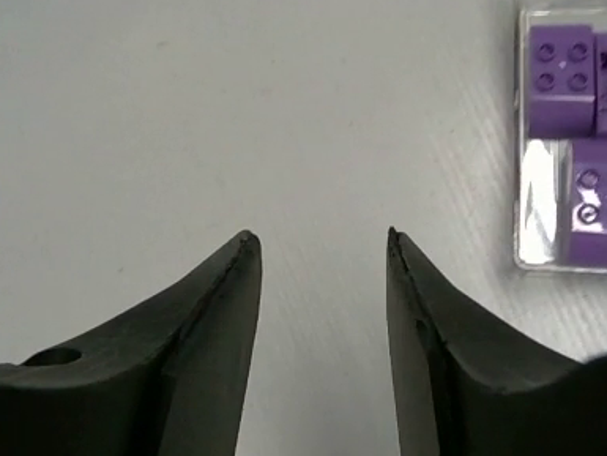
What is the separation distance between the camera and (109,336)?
0.290 feet

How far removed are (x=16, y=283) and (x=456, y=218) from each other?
27.0 centimetres

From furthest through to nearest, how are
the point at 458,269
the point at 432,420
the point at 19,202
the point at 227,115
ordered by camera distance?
the point at 19,202
the point at 227,115
the point at 458,269
the point at 432,420

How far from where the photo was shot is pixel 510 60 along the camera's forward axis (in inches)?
13.00

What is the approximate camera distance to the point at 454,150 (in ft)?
1.09

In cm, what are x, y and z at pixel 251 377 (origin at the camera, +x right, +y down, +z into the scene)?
(-2.7, 8.0, 34.4)

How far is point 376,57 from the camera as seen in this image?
0.35 m

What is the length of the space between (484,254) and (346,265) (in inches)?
2.92

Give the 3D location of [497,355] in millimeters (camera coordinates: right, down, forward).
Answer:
(25, 16, 78)

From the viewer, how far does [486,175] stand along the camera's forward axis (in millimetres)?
324

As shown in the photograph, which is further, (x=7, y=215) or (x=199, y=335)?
(x=7, y=215)

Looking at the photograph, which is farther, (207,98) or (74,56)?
(74,56)

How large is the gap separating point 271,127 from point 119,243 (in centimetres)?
11.6

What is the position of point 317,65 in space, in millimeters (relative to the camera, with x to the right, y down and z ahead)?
(9, -97, 363)

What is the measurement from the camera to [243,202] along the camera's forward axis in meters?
0.36

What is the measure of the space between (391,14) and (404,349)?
289 millimetres

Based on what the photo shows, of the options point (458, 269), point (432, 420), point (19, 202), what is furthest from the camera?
point (19, 202)

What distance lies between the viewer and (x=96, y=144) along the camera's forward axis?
0.40 meters

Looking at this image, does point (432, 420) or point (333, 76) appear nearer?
point (432, 420)

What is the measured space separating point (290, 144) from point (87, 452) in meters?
0.31

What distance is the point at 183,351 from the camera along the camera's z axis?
8.5 cm

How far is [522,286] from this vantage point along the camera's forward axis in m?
0.31
